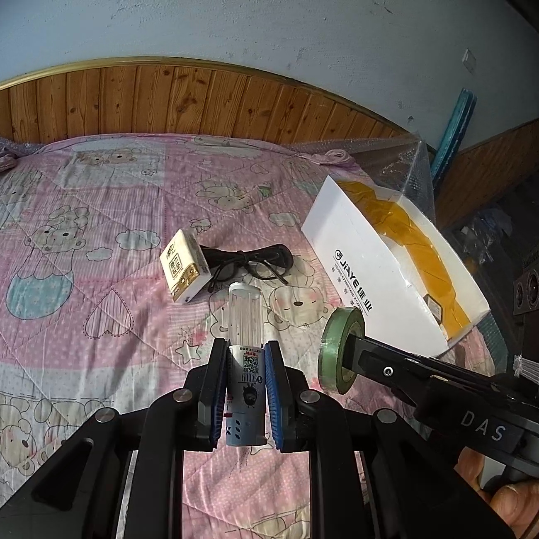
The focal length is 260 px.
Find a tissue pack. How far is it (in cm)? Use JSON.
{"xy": [184, 272], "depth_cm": 28.2}
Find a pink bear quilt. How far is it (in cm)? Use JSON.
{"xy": [59, 249], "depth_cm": 30.0}
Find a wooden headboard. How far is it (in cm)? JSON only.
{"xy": [183, 104], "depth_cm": 51.1}
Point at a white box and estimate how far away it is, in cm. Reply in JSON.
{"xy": [370, 265], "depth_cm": 30.4}
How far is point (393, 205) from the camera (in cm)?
46.4
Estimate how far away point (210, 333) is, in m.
0.288
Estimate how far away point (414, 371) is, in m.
0.086
